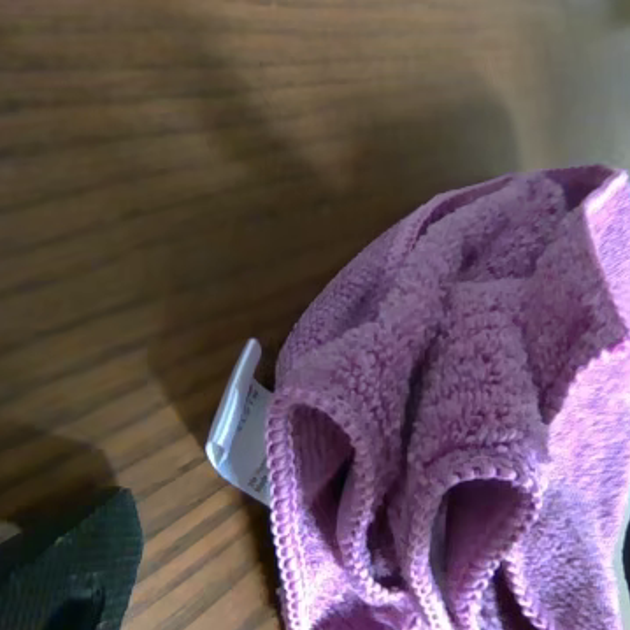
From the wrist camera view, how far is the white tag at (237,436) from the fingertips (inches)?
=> 1.4 inches
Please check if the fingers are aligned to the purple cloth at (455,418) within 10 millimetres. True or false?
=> False
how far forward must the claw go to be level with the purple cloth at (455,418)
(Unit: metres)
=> 0.007 metres
